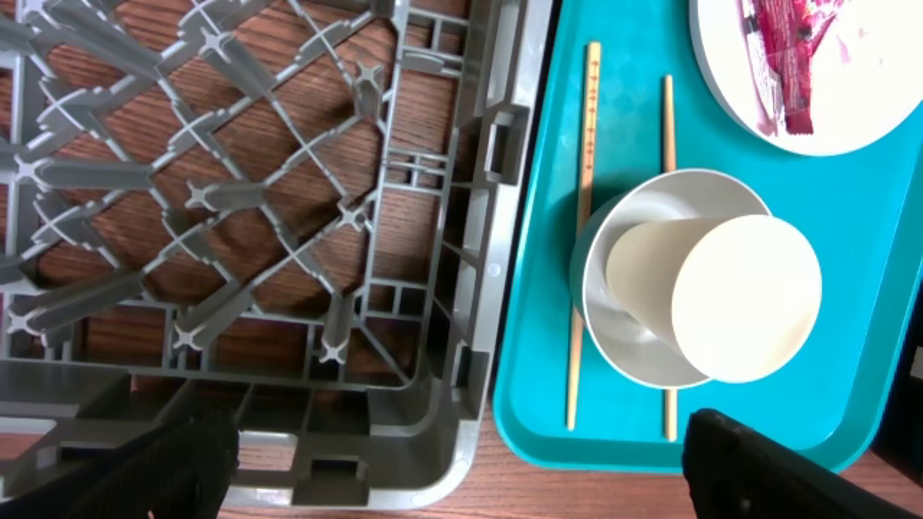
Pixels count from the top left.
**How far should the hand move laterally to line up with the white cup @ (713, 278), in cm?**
For the white cup @ (713, 278): 11.0 centimeters right.

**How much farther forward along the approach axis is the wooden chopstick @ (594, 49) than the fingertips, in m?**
Close to 0.224 meters.

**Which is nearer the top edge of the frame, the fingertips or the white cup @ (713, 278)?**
The white cup @ (713, 278) is nearer the top of the frame than the fingertips.

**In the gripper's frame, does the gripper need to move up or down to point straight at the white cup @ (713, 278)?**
It's down in the gripper's frame.

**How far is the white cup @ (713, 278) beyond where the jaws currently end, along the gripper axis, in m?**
0.109 meters more.

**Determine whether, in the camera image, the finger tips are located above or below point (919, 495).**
The finger tips appear above point (919, 495) in the camera image.

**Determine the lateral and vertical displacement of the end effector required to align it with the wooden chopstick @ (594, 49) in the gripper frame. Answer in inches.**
It's 3.0 inches right and 2.5 inches up.

